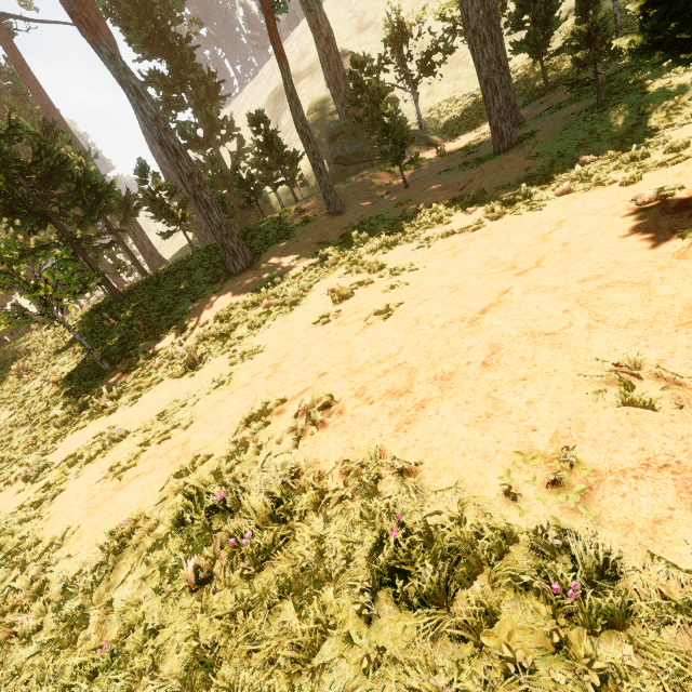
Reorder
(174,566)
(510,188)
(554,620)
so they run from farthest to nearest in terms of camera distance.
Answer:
(510,188)
(174,566)
(554,620)

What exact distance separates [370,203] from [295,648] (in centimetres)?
1736

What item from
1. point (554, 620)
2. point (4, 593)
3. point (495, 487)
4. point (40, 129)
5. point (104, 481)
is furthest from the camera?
point (40, 129)

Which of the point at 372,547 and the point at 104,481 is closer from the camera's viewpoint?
the point at 372,547

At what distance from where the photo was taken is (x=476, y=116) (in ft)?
88.0

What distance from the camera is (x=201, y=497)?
3791 mm

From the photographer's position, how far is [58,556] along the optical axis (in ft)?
14.8

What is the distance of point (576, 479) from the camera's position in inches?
96.7

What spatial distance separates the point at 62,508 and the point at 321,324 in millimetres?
5586

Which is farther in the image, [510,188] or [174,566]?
[510,188]

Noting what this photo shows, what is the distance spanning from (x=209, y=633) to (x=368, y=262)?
987 centimetres

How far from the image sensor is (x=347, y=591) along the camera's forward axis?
2.34 meters

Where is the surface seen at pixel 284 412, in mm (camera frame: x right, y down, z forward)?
(-872, 950, 4941)

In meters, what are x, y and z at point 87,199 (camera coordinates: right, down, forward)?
(-12.36, -6.99, 16.52)

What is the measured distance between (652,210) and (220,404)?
8912 mm

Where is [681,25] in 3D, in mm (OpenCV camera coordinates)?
(4806, -4589, 4953)

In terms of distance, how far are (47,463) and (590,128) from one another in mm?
20030

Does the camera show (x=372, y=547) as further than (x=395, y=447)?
No

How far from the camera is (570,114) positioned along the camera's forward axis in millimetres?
14805

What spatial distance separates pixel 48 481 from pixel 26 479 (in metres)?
1.63

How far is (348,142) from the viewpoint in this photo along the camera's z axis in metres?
25.9

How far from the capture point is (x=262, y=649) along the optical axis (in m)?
2.22

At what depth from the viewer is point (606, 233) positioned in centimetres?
652
